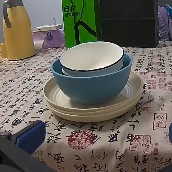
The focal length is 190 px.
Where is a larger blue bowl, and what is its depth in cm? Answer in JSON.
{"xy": [92, 84], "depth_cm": 28.7}
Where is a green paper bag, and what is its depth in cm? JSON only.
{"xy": [80, 20], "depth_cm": 89.1}
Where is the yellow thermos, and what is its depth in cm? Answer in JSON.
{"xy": [17, 29], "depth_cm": 77.2}
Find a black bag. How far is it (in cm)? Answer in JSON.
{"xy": [129, 11], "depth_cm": 79.9}
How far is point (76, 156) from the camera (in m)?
0.259
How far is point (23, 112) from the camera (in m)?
0.370
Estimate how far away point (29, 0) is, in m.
3.086
